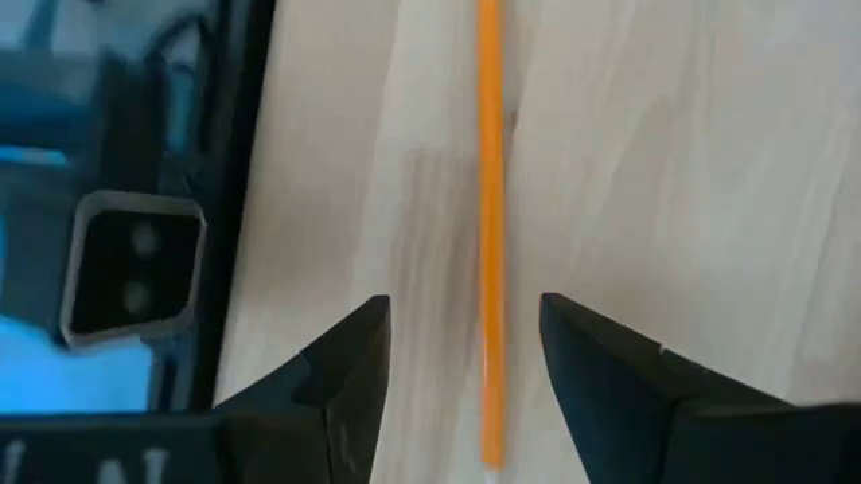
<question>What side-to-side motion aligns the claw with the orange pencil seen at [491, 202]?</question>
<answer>Close to 1.0 cm to the right.</answer>
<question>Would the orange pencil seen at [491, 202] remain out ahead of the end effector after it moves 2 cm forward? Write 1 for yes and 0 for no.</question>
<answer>1</answer>
